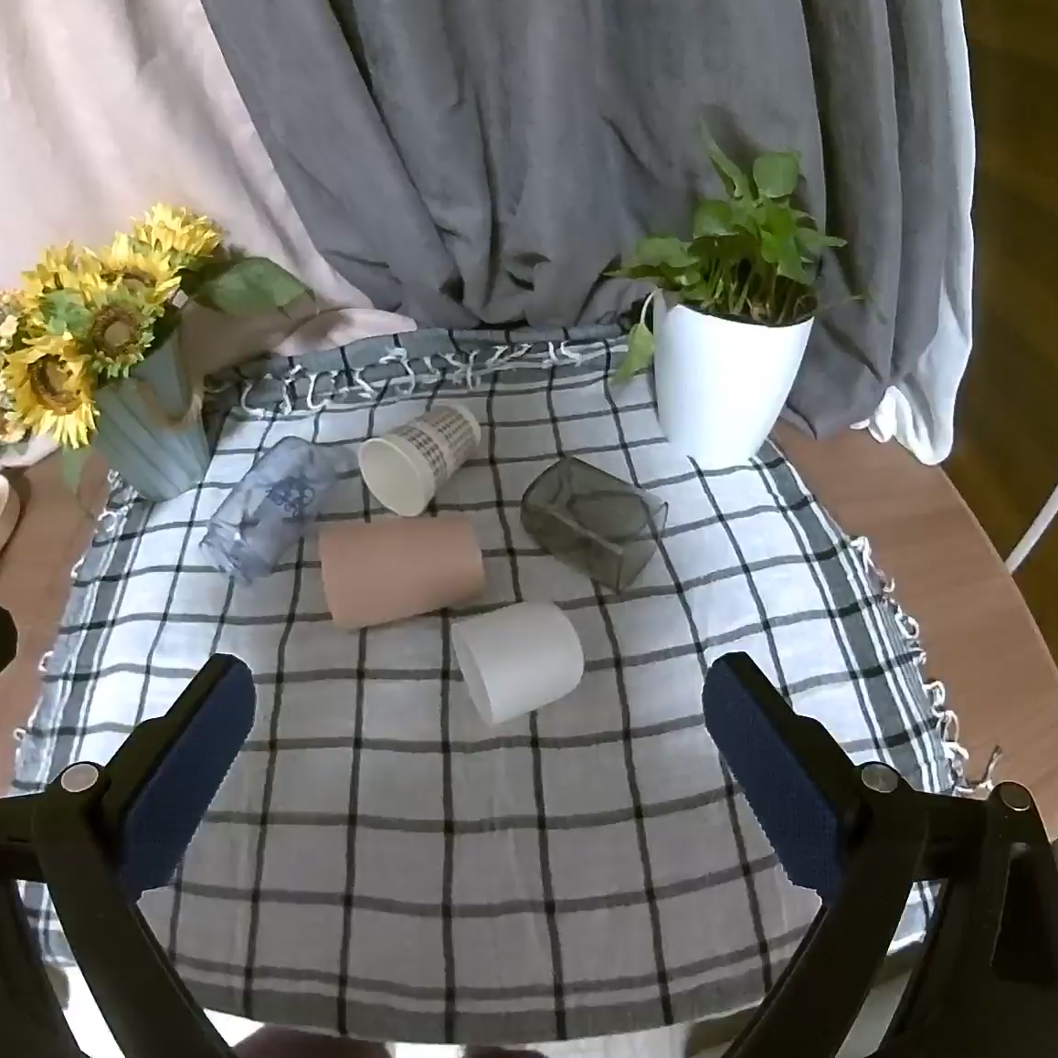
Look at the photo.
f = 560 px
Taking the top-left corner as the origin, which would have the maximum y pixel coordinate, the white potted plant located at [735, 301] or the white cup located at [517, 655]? the white cup
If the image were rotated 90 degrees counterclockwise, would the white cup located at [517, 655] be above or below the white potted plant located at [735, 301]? below
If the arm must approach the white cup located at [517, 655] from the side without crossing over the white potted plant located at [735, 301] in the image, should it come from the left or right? left
